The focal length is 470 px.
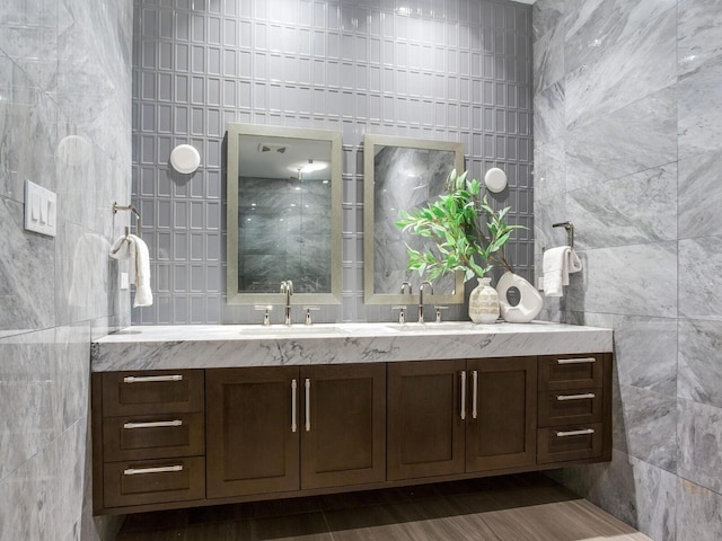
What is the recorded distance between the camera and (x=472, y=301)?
2779mm

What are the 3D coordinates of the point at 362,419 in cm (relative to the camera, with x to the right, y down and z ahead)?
(1, 65, 206)

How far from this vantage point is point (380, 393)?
208cm

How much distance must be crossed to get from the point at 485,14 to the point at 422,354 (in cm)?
225

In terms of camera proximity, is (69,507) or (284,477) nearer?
(69,507)

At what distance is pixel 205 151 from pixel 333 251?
0.88m

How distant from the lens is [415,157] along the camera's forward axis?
9.35 ft

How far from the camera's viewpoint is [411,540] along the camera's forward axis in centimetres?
208

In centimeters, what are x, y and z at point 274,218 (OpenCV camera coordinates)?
(-47, -29, 259)

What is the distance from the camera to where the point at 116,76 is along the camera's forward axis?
2145 mm

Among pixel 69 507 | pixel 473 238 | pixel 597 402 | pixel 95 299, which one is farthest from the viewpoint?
pixel 473 238

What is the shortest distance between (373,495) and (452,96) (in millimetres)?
2378

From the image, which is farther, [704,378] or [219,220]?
[219,220]

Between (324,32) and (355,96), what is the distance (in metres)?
0.40

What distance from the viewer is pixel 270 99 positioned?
2.64 metres

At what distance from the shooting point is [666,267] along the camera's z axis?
82.1 inches

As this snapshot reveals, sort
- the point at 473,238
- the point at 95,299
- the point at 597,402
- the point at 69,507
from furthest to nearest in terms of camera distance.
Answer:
1. the point at 473,238
2. the point at 597,402
3. the point at 95,299
4. the point at 69,507

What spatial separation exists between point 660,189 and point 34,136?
238 centimetres

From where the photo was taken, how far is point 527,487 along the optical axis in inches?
104

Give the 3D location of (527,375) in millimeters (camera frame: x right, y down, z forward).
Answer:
(801, 508, 2275)

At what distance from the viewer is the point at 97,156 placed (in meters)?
1.85

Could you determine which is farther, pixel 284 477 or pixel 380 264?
pixel 380 264

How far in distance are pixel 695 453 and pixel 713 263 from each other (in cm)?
79
